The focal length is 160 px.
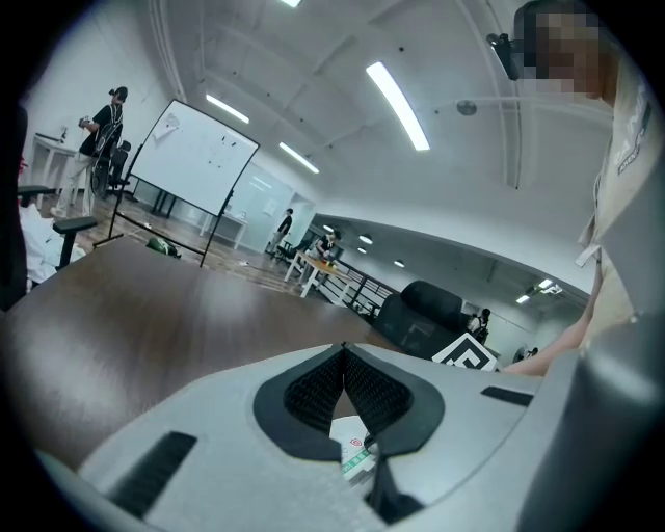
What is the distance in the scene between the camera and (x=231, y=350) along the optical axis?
0.263 m

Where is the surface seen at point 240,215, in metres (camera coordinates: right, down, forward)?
(-2.759, -1.461, 3.965)

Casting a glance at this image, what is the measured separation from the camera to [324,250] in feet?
10.971

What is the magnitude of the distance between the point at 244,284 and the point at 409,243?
5.039m

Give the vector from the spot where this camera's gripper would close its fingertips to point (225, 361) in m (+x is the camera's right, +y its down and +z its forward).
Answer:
(-0.216, 0.124, 0.123)

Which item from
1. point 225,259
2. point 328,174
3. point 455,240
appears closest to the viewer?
point 455,240

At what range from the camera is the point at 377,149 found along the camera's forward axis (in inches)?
117.85

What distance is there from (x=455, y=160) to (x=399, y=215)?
4.971 feet

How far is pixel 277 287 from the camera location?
277.3 cm

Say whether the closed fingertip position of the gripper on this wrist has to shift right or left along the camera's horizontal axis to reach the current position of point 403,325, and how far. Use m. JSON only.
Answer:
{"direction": "right", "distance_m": 0.364}

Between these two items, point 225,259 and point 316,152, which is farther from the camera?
point 316,152

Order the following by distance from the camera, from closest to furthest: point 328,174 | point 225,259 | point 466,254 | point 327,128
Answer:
1. point 225,259
2. point 327,128
3. point 466,254
4. point 328,174

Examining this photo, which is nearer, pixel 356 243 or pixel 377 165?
pixel 377 165

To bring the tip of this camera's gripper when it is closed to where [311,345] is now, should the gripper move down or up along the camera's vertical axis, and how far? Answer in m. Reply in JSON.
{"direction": "down", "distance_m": 0.185}

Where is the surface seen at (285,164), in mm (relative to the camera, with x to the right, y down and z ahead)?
(-1583, -3112, 4173)

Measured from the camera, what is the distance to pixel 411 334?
2.523ft

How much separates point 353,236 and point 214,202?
4805mm

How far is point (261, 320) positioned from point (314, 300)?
43.3 centimetres

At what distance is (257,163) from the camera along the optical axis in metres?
3.719

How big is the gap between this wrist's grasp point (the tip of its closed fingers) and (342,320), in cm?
69.9

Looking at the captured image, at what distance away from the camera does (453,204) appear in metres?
2.262

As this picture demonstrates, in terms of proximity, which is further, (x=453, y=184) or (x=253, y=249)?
(x=253, y=249)

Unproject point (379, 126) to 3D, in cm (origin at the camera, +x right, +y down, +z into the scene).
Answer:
(81.7, -270.8, 237.6)

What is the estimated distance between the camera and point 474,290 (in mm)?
3799

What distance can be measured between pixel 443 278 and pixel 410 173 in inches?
125.99

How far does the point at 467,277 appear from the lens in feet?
12.915

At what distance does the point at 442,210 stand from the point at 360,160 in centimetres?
255.3
